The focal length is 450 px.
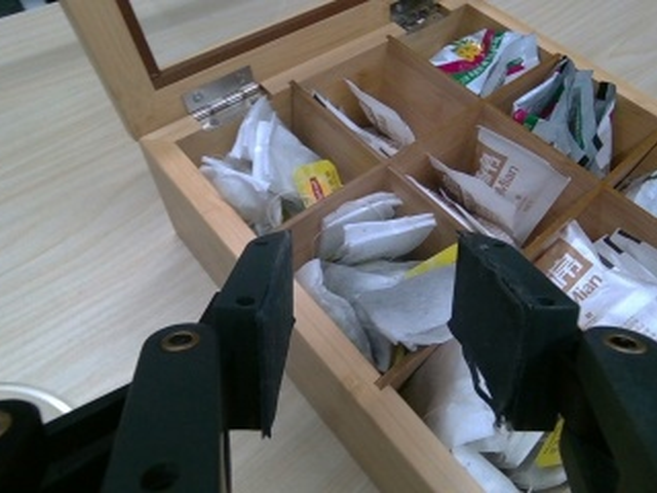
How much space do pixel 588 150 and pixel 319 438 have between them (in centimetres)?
18.4

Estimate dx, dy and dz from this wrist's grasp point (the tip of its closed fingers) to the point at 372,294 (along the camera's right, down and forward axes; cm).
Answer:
(0.4, 1.1, 5.4)

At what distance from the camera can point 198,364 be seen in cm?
6.5

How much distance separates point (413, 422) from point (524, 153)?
137mm

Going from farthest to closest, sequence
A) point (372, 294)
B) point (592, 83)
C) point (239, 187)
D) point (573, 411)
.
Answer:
point (592, 83) → point (239, 187) → point (372, 294) → point (573, 411)

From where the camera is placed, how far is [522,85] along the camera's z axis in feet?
0.79

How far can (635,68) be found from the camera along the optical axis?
0.37m

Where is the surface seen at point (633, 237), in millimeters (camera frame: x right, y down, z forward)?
(136, -4, 194)

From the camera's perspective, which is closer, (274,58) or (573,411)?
(573,411)

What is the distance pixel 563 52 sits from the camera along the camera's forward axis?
0.835 ft

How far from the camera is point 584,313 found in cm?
19.1

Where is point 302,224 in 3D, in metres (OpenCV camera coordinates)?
(-0.010, -0.009, 0.184)

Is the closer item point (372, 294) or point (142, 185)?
point (372, 294)

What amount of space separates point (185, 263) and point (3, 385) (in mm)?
102

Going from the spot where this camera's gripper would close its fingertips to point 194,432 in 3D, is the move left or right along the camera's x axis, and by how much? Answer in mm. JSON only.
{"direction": "left", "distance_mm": 28}

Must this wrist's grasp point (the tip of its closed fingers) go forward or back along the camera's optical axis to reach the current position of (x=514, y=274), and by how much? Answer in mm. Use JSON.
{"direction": "back", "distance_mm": 29}

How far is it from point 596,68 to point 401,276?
17.5 cm

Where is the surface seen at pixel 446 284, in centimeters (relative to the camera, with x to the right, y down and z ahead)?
(4.2, 1.4, 15.9)

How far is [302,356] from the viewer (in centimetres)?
17.4

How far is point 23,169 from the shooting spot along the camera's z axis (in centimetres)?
28.8

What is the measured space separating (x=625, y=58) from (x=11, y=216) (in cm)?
48.1

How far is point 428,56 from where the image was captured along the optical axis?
0.28m

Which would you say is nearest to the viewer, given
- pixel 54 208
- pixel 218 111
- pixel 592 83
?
pixel 218 111

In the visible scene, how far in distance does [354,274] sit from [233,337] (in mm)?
119

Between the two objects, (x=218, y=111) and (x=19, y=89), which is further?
(x=19, y=89)

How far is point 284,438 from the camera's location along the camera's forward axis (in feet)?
0.68

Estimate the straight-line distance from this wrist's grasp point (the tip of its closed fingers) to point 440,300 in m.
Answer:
0.05
